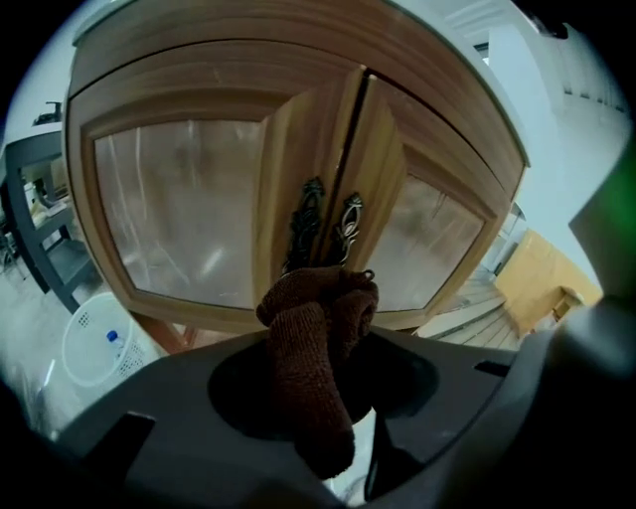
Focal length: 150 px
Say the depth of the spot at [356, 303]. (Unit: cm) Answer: Approx. 7.9cm.
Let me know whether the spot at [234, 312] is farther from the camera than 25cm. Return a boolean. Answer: False
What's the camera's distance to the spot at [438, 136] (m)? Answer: Approx. 0.082m.
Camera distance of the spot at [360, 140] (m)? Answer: Approx. 0.082m.
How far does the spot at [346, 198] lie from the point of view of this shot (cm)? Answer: Approx. 10.2cm.
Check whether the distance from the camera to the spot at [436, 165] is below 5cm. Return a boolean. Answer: False
